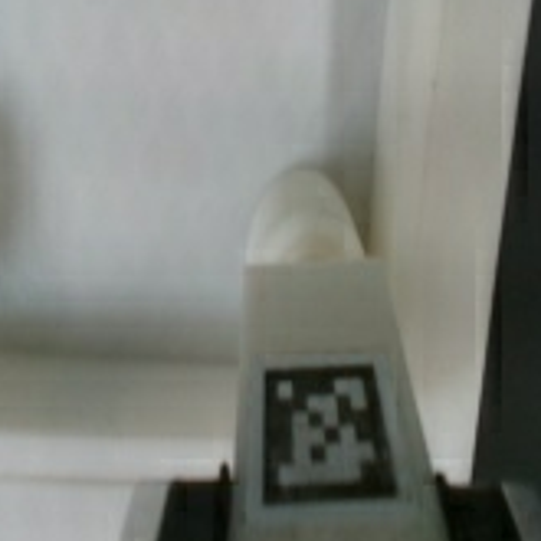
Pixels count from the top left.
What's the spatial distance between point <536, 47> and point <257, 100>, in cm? 8.0 centimeters
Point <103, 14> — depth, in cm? 13.7 centimeters
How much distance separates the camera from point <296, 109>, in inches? 5.6 inches
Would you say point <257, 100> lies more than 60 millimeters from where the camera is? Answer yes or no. Yes
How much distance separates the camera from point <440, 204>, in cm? 12.4 centimeters
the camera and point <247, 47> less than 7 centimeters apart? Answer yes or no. No
